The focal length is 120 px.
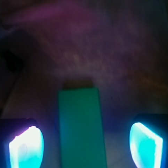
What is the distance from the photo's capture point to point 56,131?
95 mm

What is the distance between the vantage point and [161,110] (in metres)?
0.107

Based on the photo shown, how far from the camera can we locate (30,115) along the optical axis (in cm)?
9.6

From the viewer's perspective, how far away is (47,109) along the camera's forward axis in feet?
0.320

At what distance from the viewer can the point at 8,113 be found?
0.308 ft
